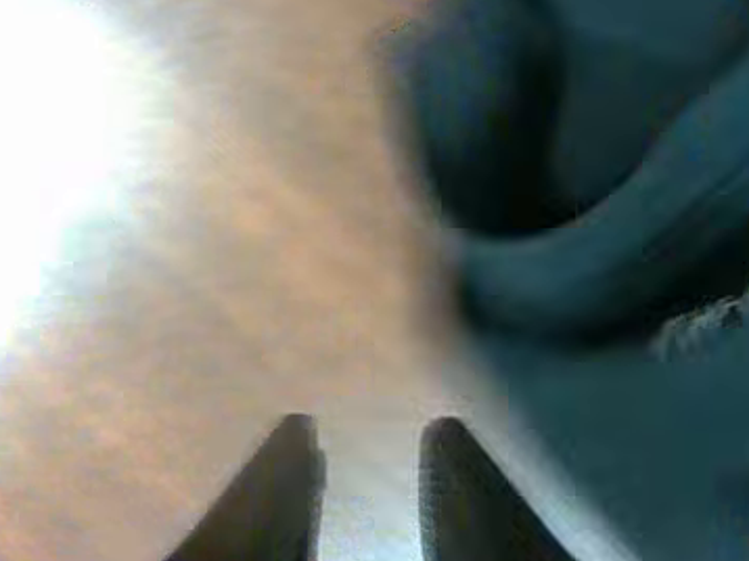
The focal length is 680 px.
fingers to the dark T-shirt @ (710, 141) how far 0.116 meters
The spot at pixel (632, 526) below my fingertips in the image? yes
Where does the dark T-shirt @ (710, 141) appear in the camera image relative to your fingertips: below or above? above
